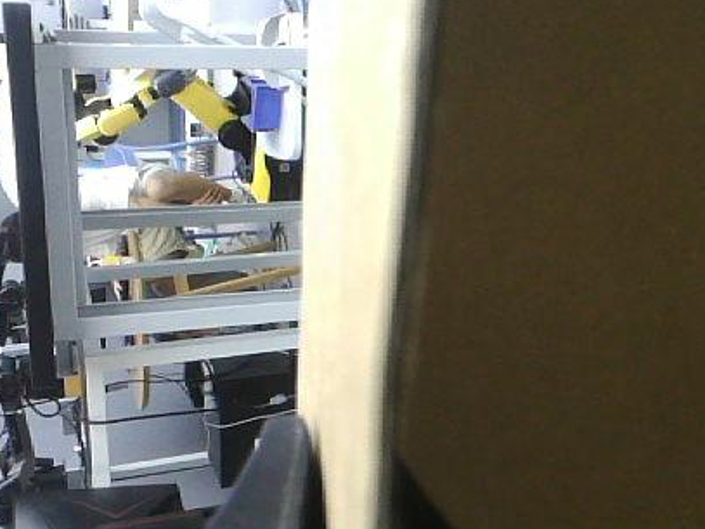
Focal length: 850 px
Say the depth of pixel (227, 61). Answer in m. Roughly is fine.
~1.65 m
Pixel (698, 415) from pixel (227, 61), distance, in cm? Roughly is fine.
~164 cm
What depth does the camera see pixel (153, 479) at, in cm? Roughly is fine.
~230 cm
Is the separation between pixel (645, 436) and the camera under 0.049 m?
no
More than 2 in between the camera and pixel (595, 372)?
yes
